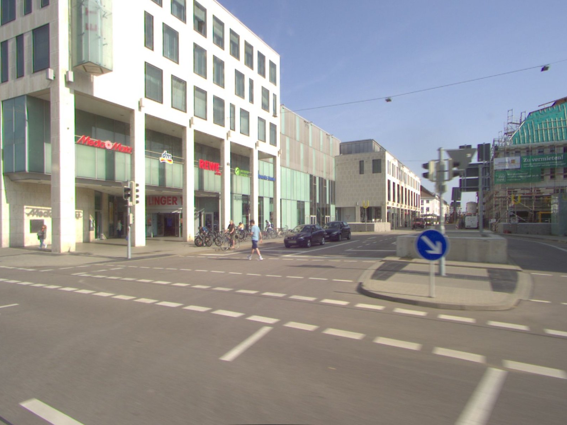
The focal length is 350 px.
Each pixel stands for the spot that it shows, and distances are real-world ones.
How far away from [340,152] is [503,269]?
207ft

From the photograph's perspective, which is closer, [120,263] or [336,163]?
[120,263]

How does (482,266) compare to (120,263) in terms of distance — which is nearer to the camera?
(482,266)

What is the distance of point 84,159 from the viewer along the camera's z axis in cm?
2390

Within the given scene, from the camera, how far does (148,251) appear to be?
20.9 m

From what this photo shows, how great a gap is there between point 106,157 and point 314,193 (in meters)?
50.6

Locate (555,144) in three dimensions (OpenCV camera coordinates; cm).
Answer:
(4084, -975, 5427)

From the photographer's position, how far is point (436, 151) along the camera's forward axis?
10309 mm

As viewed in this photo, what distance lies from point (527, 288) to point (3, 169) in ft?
90.7

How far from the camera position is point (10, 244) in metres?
21.9

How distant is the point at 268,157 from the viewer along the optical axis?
42.3 meters

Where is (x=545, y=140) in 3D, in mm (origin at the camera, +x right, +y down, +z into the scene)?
(40082, -10647, 55389)

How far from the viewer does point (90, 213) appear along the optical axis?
27.5 m

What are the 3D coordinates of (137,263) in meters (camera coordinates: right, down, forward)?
(-6.28, 2.11, 14.66)

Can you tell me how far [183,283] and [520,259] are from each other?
48.0 feet

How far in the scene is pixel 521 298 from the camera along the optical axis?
7.67 metres

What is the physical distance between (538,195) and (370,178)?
25551 millimetres

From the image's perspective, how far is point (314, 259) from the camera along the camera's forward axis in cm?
1546

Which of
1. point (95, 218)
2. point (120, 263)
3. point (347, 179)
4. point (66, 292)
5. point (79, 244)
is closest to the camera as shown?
point (66, 292)

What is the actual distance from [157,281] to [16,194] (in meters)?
19.3

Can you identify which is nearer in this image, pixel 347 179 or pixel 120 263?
pixel 120 263

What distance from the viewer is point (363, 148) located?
70754 millimetres

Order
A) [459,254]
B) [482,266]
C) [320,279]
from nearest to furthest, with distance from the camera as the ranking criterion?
[320,279] < [482,266] < [459,254]
